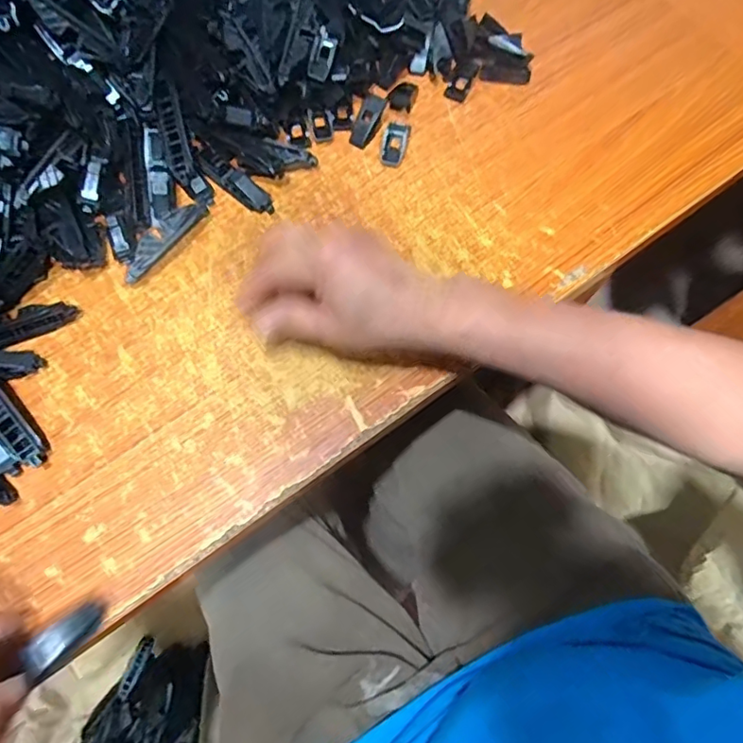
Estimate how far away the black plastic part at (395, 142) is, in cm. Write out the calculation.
Edges: (399, 123), (388, 167)
Actual size ≈ 3.6 cm
Size in pixels = √((399 - 388)² + (167 - 123)²) = 45 px
Focal length ≈ 550 px
Depth = focal length · actual size / size in pixels = 550 · 3.6 / 45 = 44.0 cm
